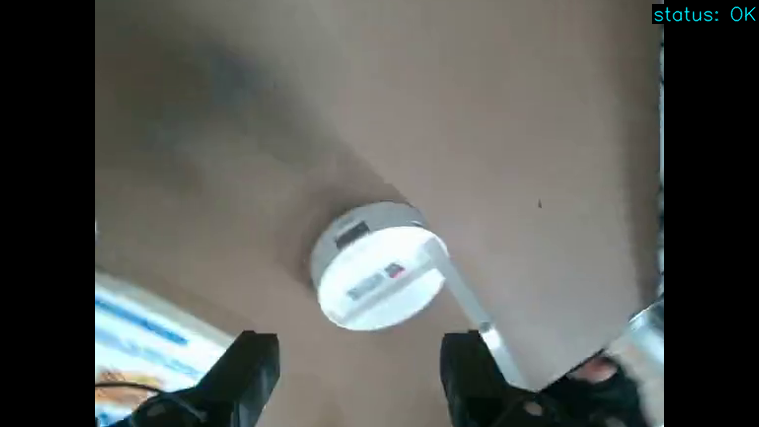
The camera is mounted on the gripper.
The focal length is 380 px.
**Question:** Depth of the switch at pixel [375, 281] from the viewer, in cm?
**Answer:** 32.9 centimetres

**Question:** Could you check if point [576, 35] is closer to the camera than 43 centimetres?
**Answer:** yes

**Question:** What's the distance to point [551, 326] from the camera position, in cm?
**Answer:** 54.8 centimetres

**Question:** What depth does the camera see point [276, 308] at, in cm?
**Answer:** 34.5 centimetres

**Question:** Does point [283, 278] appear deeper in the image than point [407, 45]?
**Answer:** yes

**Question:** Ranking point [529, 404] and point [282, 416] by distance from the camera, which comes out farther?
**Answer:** point [282, 416]

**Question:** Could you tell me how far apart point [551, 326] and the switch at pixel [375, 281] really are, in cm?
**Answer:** 35.2 centimetres

